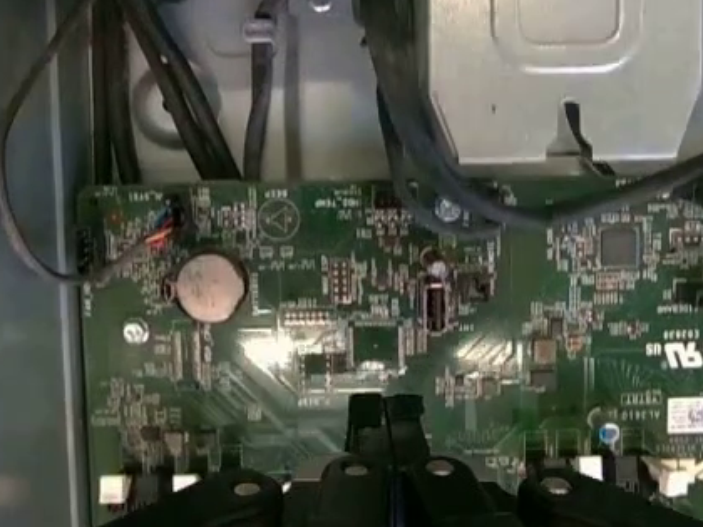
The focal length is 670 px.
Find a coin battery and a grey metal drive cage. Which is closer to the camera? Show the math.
Coin battery: pixel (211, 283), depth ≈ 19.3 cm
Grey metal drive cage: pixel (568, 7), depth ≈ 11.4 cm
Comparison: 11.4 < 19.3
Closer: grey metal drive cage
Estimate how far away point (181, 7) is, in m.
0.211
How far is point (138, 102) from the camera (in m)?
0.211
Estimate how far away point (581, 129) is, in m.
0.116
